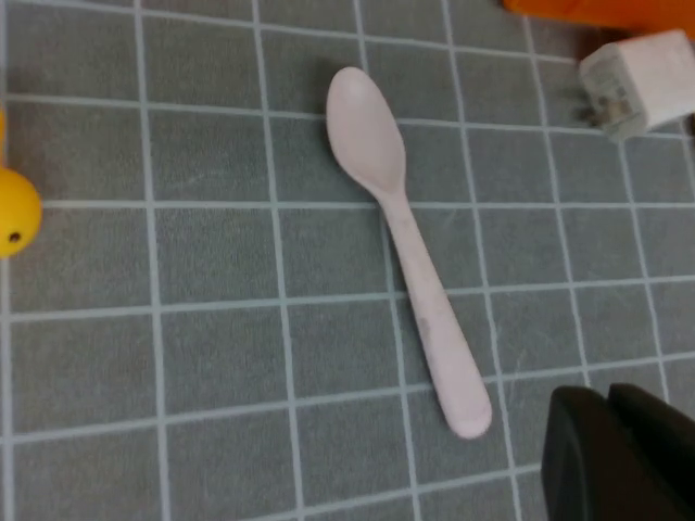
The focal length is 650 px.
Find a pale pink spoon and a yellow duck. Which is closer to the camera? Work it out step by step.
Pale pink spoon: pixel (404, 244), depth ~ 28.1 cm
Yellow duck: pixel (16, 212), depth ~ 21.1 cm
Compare the depths: 21.1 < 28.1
Closer: yellow duck
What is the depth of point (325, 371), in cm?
26.6
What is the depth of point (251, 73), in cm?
28.4
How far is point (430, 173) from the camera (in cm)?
30.9
